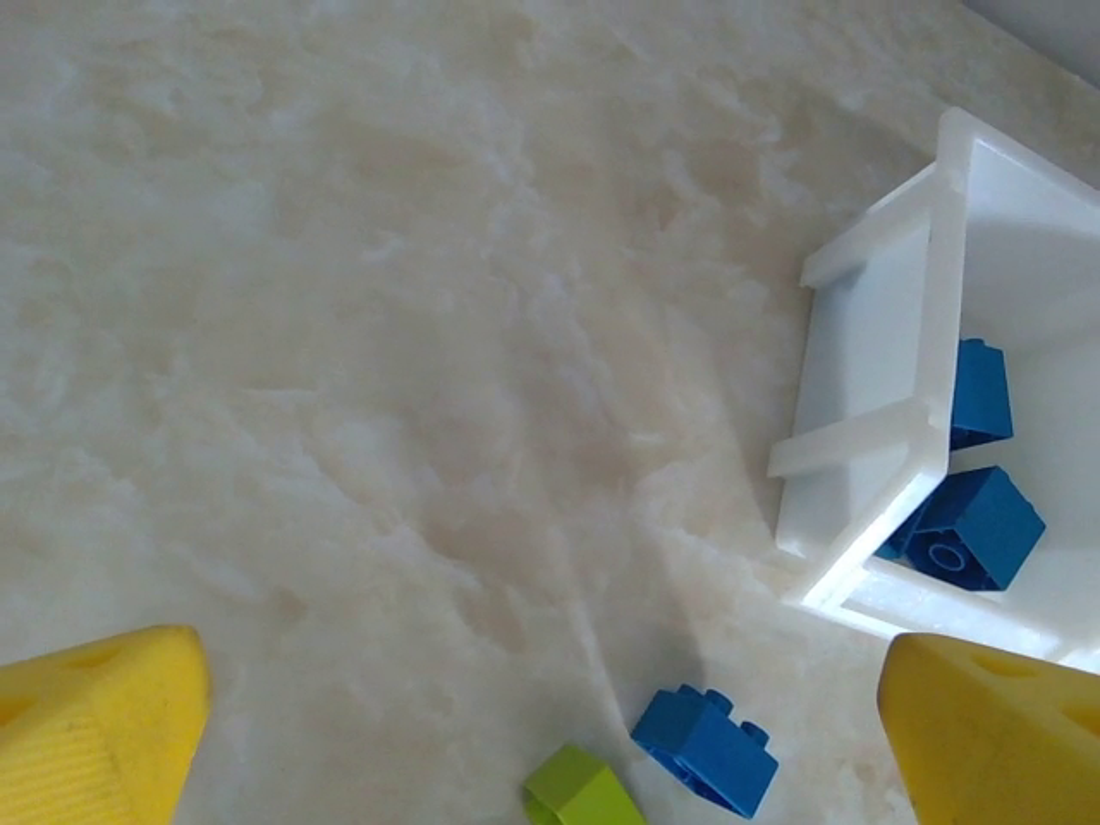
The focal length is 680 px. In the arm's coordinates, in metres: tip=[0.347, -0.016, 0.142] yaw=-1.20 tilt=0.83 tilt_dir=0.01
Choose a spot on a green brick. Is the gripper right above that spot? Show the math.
Green brick: pixel (580, 791)
Where the gripper would land: (393, 644)
Offset right in the picture: about 0.049 m
Offset up in the picture: about -0.039 m
Picture right, in the arm's axes = (cos(yaw), sin(yaw)) = (cos(-1.20), sin(-1.20)) = (0.362, -0.932)
Picture up, in the arm's axes = (-sin(yaw), cos(yaw)) = (0.932, 0.362)
Move = offset right * picture right + offset up * picture up = 0.049 * (0.362, -0.932) + (-0.039) * (0.932, 0.362) = (-0.019, -0.060) m
Goal = tip + move = (0.347, -0.016) + (-0.019, -0.060) = (0.328, -0.076) m
Length of the move = sqrt((-0.019)^2 + (-0.060)^2) = 0.063 m
Lined up (within 0.02 m)? 0.063 >= 0.02, so no
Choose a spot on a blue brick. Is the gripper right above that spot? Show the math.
Blue brick: pixel (707, 748)
Where the gripper would land: (393, 644)
Offset right in the picture: about 0.089 m
Offset up in the picture: about -0.029 m
Picture right, in the arm's axes = (cos(yaw), sin(yaw)) = (cos(-1.20), sin(-1.20)) = (0.362, -0.932)
Picture up, in the arm's axes = (-sin(yaw), cos(yaw)) = (0.932, 0.362)
Move = offset right * picture right + offset up * picture up = 0.089 * (0.362, -0.932) + (-0.029) * (0.932, 0.362) = (0.005, -0.093) m
Goal = tip + move = (0.347, -0.016) + (0.005, -0.093) = (0.352, -0.109) m
Length of the move = sqrt(0.005^2 + (-0.093)^2) = 0.093 m
Lined up (within 0.02 m)? 0.093 >= 0.02, so no
